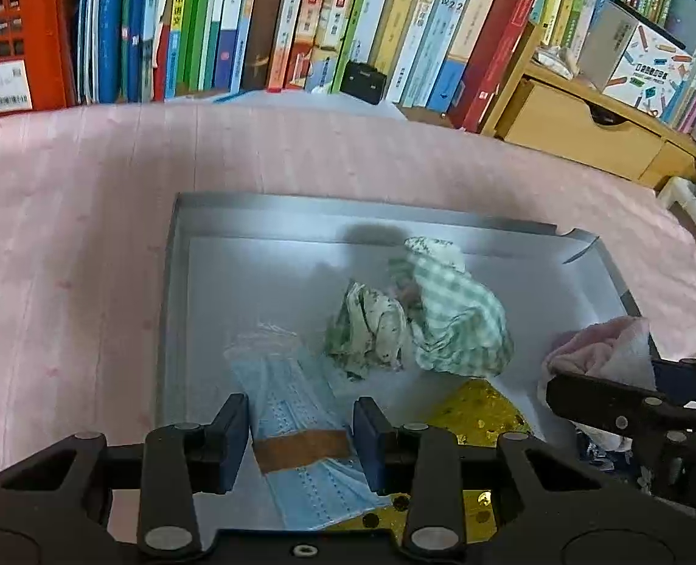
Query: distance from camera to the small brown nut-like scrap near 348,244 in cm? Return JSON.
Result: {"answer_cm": null}
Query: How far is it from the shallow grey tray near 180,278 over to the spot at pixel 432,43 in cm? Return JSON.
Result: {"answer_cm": 31.6}
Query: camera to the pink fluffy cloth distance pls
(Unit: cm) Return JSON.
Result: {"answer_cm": 17.0}
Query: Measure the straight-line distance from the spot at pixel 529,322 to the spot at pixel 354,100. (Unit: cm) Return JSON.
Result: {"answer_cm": 25.5}
